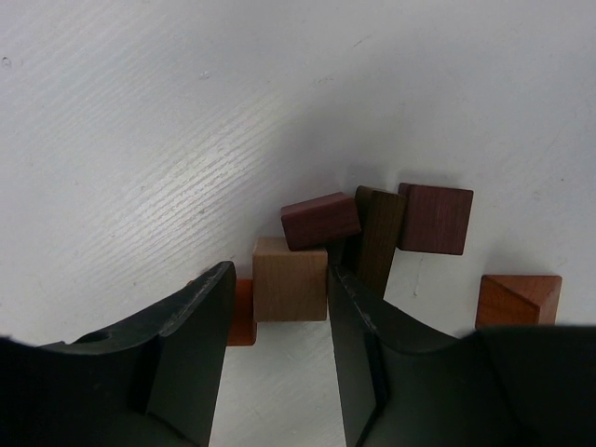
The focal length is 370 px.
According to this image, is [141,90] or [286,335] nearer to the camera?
[141,90]

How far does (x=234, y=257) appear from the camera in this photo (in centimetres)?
17.2

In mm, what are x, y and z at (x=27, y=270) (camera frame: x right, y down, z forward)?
(-125, 19, 169)

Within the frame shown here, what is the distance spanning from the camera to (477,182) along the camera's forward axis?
0.170 metres

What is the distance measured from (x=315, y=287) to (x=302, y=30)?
109mm

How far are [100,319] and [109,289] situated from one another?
17 mm

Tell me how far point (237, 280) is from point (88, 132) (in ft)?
0.305

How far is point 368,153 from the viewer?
16.5 cm

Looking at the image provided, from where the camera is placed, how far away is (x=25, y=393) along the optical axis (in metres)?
0.041

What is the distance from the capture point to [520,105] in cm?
16.4

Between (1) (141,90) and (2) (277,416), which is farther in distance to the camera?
(2) (277,416)

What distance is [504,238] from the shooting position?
0.176m

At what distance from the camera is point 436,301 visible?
180 millimetres

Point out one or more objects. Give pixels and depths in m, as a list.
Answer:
- reddish wedge [518,300]: 0.151 m
- light tan cube [290,279]: 0.144 m
- reddish-brown block [321,221]: 0.141 m
- dark brown block [377,237]: 0.144 m
- purple-brown cube [436,218]: 0.158 m

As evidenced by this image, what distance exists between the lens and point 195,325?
0.313 ft

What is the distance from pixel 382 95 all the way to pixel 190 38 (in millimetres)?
86

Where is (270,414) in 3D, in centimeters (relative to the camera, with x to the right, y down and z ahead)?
(-1.2, 9.7, 18.8)

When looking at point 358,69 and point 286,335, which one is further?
point 286,335
